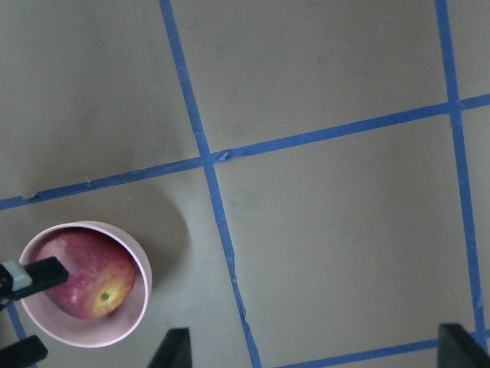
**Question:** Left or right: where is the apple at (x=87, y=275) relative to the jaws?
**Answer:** left

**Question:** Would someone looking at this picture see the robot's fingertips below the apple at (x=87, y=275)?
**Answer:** yes

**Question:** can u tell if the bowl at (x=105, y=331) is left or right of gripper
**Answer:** left

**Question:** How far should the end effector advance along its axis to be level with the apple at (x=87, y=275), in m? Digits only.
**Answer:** 0.177

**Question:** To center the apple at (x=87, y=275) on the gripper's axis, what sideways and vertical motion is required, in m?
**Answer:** left by 0.177; down by 0.034

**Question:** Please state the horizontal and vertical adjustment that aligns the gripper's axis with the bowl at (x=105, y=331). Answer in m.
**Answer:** left by 0.179; down by 0.098

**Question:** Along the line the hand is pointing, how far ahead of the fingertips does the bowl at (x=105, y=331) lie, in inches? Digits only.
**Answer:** 8.2

